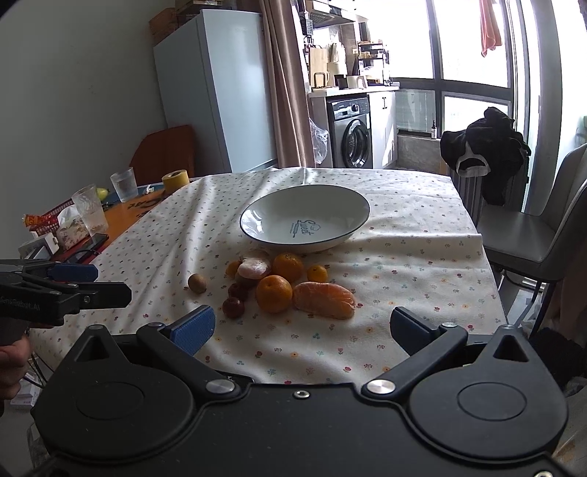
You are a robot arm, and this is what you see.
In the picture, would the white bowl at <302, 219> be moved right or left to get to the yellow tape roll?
Left

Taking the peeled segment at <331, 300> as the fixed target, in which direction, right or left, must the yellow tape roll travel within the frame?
Right

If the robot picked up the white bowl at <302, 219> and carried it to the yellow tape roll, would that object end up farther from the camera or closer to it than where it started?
Farther

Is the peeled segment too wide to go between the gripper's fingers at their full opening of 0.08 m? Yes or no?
No

